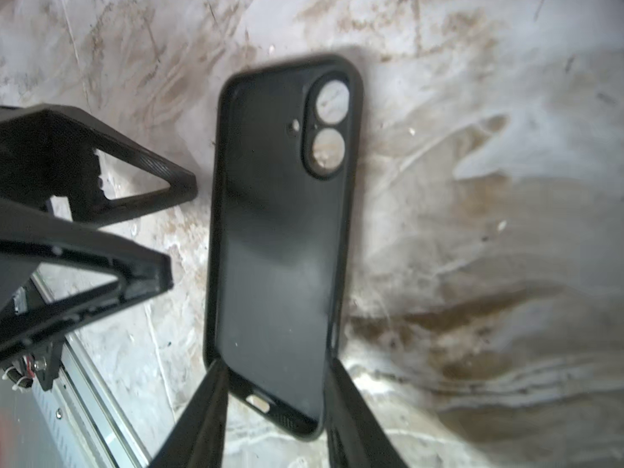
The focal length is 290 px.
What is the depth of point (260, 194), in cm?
14.1
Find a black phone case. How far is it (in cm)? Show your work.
Location: (280, 209)
Opposite edges: (261, 398), (294, 61)
Span in pixels = sqrt((294 - 261)^2 + (398 - 61)^2) = 339 px
True span: about 15.3 cm
Depth = focal length * true span / span in pixels = 290 * 15.3 / 339 = 13.1 cm
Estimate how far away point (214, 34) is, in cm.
15.7
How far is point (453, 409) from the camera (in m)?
0.098
